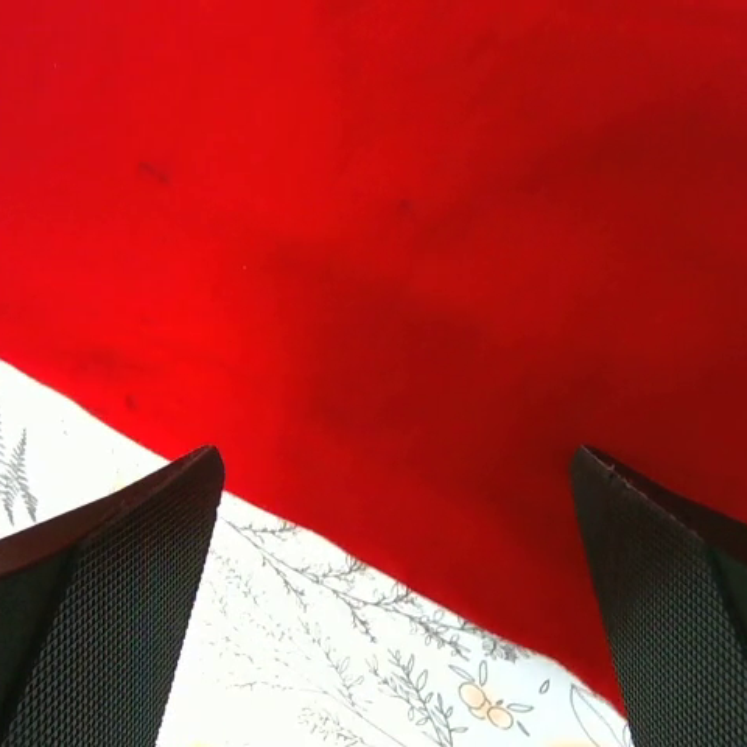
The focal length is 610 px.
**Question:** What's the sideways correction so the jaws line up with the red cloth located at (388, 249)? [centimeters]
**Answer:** left: 0.2 cm

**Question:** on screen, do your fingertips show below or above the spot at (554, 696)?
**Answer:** above

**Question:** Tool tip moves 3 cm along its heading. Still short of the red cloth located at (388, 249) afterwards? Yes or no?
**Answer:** yes

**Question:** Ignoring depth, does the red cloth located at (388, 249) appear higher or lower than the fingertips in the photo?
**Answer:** higher

